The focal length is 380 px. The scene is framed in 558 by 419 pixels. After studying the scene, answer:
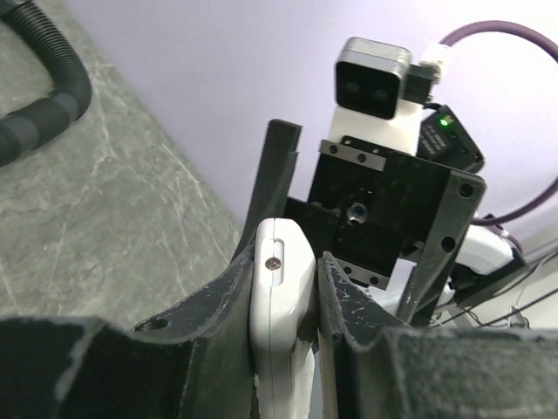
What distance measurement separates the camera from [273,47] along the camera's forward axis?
28.02 inches

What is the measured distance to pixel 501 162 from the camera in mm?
729

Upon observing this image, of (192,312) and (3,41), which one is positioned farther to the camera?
(3,41)

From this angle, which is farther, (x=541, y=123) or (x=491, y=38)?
(x=541, y=123)

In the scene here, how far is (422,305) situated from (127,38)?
771mm

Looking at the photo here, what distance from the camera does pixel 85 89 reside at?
567mm

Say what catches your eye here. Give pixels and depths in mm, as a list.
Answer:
- remote (282, 288): 113 mm

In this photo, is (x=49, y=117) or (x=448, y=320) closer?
(x=49, y=117)

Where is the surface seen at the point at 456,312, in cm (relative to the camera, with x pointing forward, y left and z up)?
(79.7, -39.1, -22.6)

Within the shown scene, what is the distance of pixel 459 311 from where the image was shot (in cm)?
79.5

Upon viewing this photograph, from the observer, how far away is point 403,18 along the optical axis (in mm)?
659

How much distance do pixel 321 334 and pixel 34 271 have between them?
39.8cm

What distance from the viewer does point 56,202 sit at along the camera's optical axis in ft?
1.554

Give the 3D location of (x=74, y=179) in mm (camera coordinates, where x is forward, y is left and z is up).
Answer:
(517, 269, 40)

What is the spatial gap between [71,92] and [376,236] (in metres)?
0.488

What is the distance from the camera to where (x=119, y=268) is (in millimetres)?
496

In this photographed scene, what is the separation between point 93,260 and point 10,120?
179 mm

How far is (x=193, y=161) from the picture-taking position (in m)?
0.817
